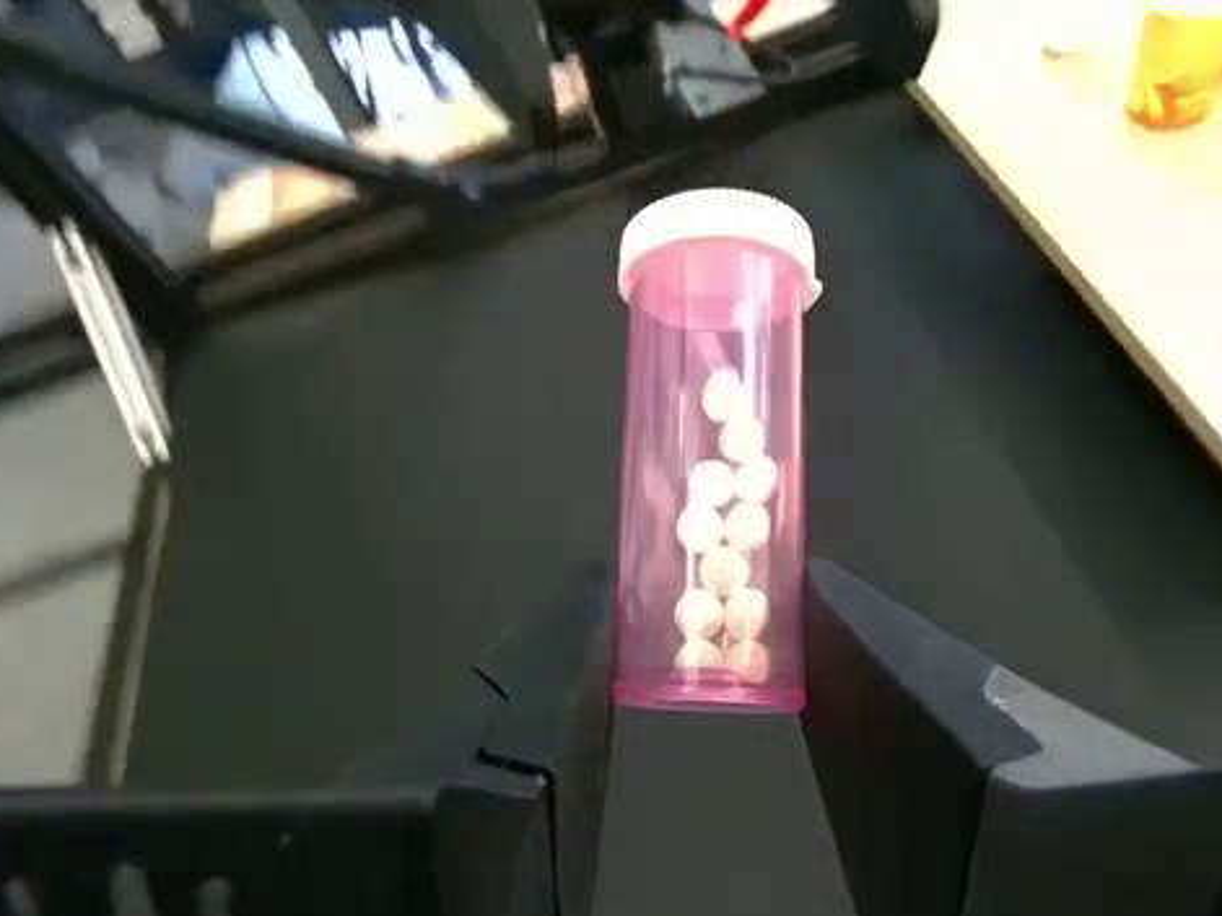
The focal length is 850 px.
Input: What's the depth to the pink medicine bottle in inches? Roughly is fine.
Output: Approx. 4 in
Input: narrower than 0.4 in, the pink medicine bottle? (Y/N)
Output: N
